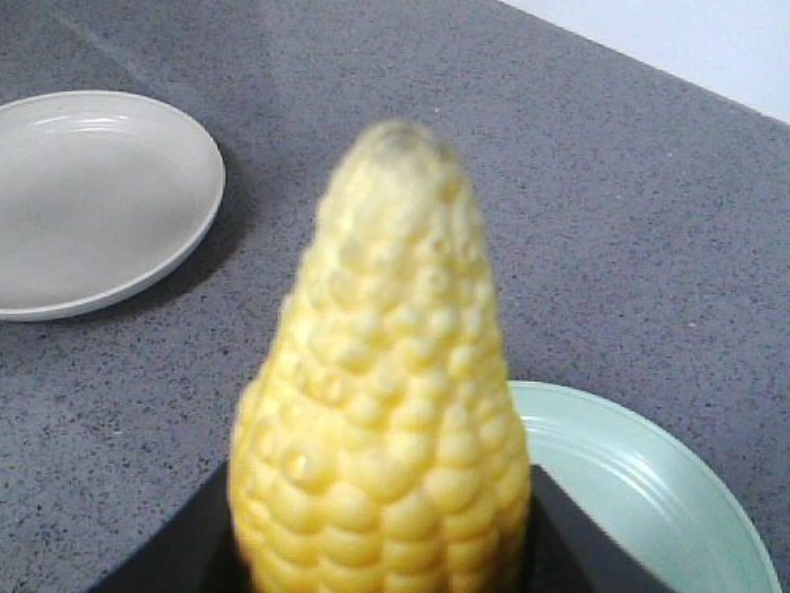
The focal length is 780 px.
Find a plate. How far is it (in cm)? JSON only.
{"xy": [642, 484], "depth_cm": 36.5}
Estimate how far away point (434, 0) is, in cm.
65.5
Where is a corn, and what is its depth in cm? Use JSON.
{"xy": [379, 488], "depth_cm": 8.4}
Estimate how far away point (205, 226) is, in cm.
44.9
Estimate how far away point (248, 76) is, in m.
0.591
